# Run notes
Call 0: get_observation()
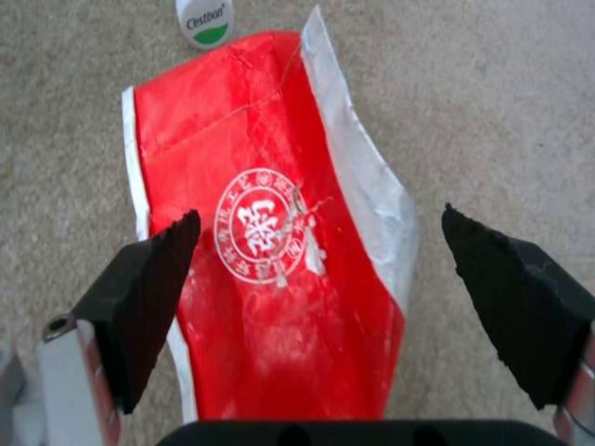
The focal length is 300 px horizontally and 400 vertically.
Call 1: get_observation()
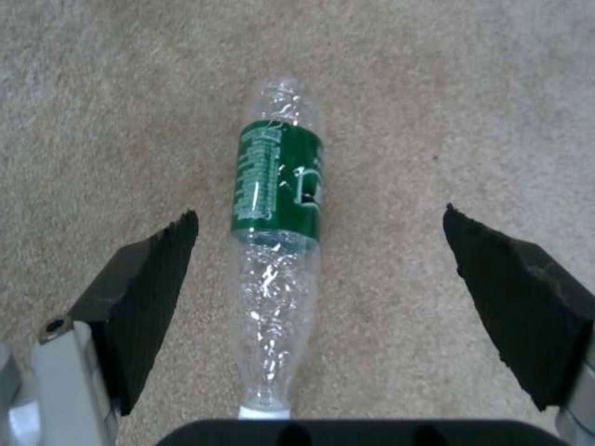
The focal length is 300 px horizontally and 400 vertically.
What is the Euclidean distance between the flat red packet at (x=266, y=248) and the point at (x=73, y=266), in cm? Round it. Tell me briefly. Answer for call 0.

About 9 centimeters, straight-line.

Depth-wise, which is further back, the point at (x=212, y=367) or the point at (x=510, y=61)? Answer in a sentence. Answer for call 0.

The point at (x=510, y=61), it's more distant.

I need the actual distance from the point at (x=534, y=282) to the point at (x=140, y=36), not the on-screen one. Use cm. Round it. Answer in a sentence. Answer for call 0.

I'd say 21 centimeters.

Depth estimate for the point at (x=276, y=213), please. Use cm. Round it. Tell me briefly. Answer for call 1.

Close to 18 centimeters.

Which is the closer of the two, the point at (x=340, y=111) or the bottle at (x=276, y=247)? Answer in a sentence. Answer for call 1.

It's the bottle at (x=276, y=247).

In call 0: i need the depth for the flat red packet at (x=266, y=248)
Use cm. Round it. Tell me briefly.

13 centimeters from the camera.

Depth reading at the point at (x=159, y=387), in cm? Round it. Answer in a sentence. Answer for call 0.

It's roughly 13 centimeters from the lens.

